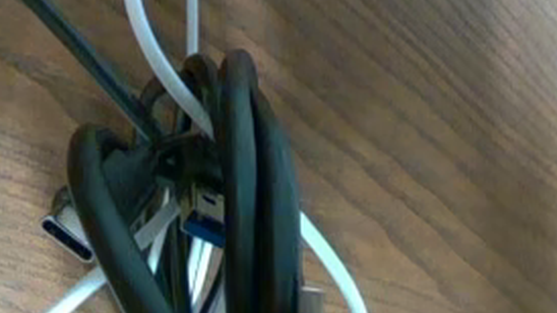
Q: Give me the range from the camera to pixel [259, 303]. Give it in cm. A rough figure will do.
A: 9 centimeters.
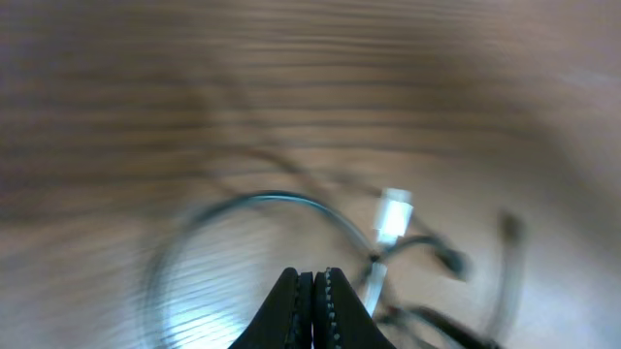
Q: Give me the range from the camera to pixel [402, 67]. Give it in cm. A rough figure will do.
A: 22 centimeters.
